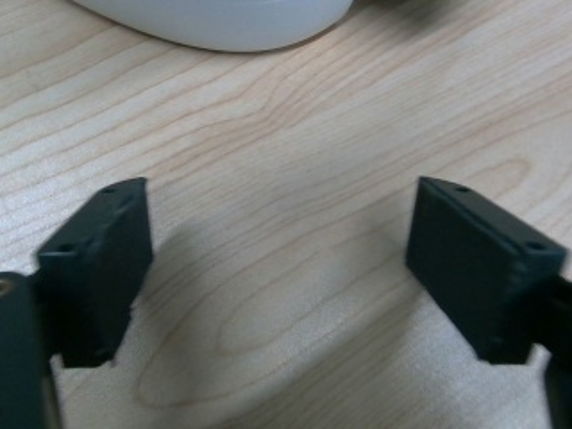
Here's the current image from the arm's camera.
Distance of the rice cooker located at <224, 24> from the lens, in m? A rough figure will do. 0.12
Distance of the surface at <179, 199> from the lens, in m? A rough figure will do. 0.11
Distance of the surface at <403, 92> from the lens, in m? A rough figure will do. 0.13
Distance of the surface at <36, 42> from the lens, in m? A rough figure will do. 0.13
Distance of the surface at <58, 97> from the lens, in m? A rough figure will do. 0.12
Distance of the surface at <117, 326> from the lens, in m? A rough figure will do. 0.07
